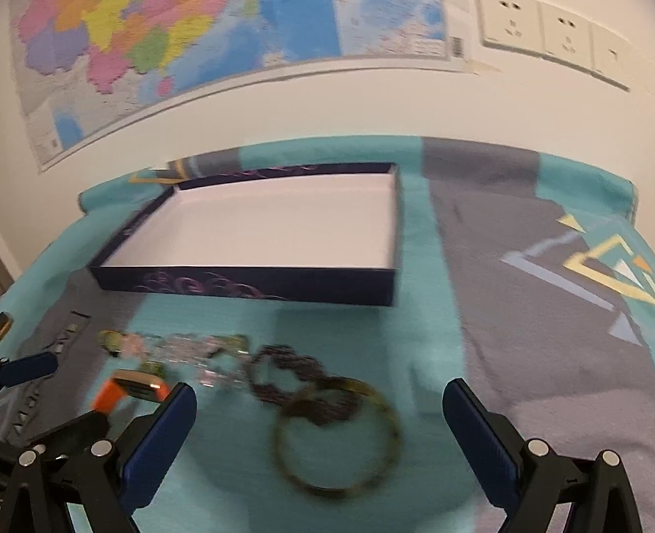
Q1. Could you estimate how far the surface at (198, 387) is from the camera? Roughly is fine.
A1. 0.16 m

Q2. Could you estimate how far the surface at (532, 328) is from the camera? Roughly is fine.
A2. 0.17 m

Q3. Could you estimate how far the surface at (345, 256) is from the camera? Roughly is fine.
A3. 0.25 m

